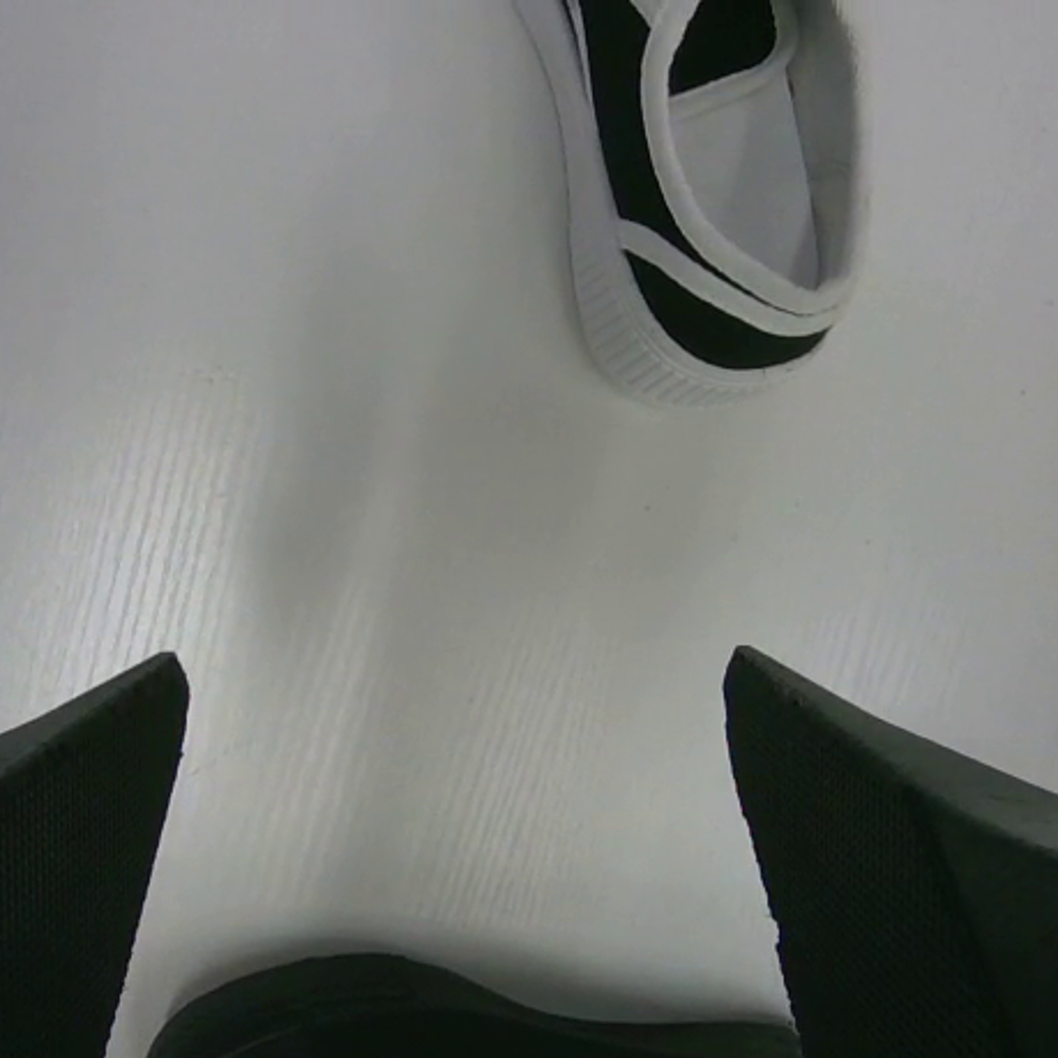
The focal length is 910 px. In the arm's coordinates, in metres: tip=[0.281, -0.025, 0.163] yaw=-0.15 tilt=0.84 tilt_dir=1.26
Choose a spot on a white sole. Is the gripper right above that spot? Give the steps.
White sole: pixel (632, 346)
Where the gripper would land: (376, 592)
Error right in the picture ≈ 0.075 m
Error up in the picture ≈ 0.075 m
Picture right, in the arm's axes = (cos(yaw), sin(yaw)) = (cos(-0.15), sin(-0.15)) = (0.989, -0.149)
Picture up, in the arm's axes = (-sin(yaw), cos(yaw)) = (0.149, 0.989)
Move = error right × picture right + error up × picture up = 0.075 × (0.989, -0.149) + 0.075 × (0.149, 0.989) = (0.085, 0.063) m
Goal = tip + move = (0.281, -0.025) + (0.085, 0.063) = (0.366, 0.038) m
Length of the move = √(0.085² + 0.063²) = 0.106 m
Lined up (within 0.02 m)? 0.106 ≥ 0.02, so no
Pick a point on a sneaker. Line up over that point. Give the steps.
Sneaker: pixel (708, 114)
Where the gripper would land: (376, 592)
Error right in the picture ≈ 0.097 m
Error up in the picture ≈ 0.143 m
Picture right, in the arm's axes = (cos(yaw), sin(yaw)) = (cos(-0.15), sin(-0.15)) = (0.989, -0.149)
Picture up, in the arm's axes = (-sin(yaw), cos(yaw)) = (0.149, 0.989)
Move = error right × picture right + error up × picture up = 0.097 × (0.989, -0.149) + 0.143 × (0.149, 0.989) = (0.117, 0.127) m
Goal = tip + move = (0.281, -0.025) + (0.117, 0.127) = (0.398, 0.102) m
Length of the move = √(0.117² + 0.127²) = 0.173 m
Lined up to begin with (within 0.02 m)? 0.173 ≥ 0.02, so no
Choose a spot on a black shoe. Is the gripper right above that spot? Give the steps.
Black shoe: pixel (369, 1031)
Where the gripper would land: (376, 592)
Error right in the picture ≈ -0.006 m
Error up in the picture ≈ -0.135 m
Picture right, in the arm's axes = (cos(yaw), sin(yaw)) = (cos(-0.15), sin(-0.15)) = (0.989, -0.149)
Picture up, in the arm's axes = (-sin(yaw), cos(yaw)) = (0.149, 0.989)
Move = error right × picture right + error up × picture up = -0.006 × (0.989, -0.149) + (-0.135) × (0.149, 0.989) = (-0.026, -0.133) m
Goal = tip + move = (0.281, -0.025) + (-0.026, -0.133) = (0.255, -0.158) m
Length of the move = √((-0.026)² + (-0.133)²) = 0.136 m
Lined up (within 0.02 m)? 0.136 ≥ 0.02, so no
